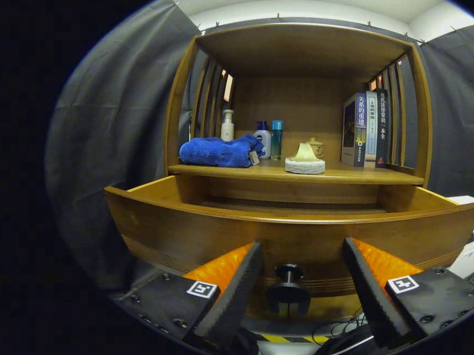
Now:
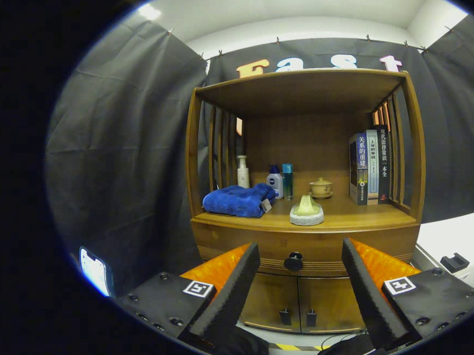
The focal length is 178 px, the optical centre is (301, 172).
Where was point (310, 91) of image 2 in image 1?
[315, 47]
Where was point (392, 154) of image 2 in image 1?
[391, 118]
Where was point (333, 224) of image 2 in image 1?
[334, 176]
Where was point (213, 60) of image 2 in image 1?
[208, 31]
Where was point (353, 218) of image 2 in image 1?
[354, 173]
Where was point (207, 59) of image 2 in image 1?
[203, 30]
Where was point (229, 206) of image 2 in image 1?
[211, 153]
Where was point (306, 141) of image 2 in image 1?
[298, 102]
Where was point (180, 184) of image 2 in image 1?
[157, 149]
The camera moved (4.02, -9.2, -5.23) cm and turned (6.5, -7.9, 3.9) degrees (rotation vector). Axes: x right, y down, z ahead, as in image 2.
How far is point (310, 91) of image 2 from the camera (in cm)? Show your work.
Match in image 1: (315, 47)
Lens distortion: too large to triangulate
Depth by eye ≈ 46.4 cm
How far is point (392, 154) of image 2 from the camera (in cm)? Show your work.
Match in image 1: (391, 118)
Lens distortion: too large to triangulate
Depth by eye ≈ 48.3 cm
